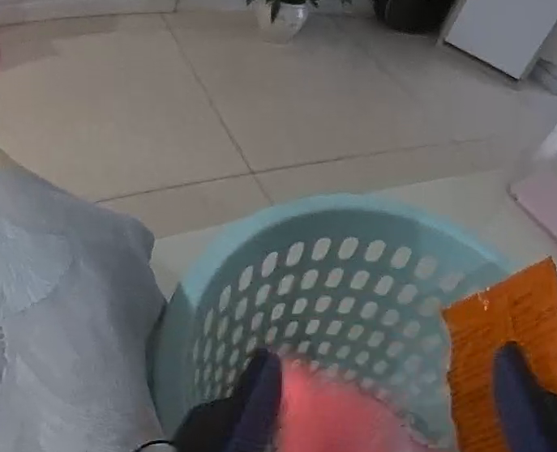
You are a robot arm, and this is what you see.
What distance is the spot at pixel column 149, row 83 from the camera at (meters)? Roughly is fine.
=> 1.46 m
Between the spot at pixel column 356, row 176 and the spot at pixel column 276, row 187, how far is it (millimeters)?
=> 261 mm
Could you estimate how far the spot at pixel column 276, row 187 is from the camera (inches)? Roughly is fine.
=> 51 in
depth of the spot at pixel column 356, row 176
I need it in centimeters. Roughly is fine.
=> 142 cm
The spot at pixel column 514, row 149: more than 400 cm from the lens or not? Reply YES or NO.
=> NO
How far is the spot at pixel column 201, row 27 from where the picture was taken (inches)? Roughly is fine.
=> 69 in
